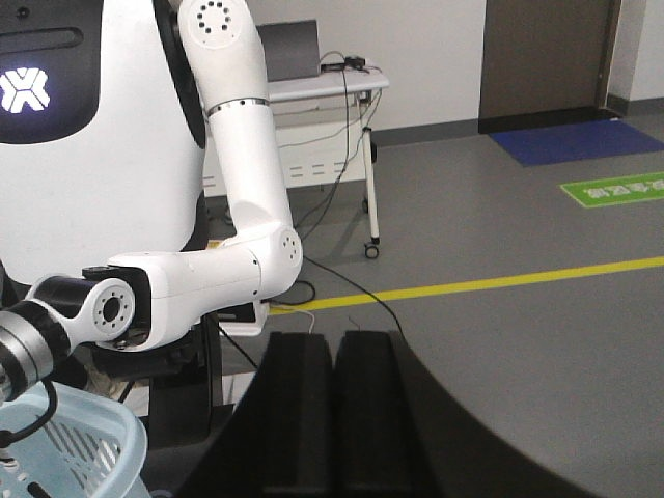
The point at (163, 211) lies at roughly 0.661 m from the camera.
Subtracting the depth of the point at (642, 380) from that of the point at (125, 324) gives -1.022 m.
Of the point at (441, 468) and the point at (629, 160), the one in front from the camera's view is the point at (441, 468).
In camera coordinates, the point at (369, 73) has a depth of 2.082 m.
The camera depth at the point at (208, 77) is 0.630 m.
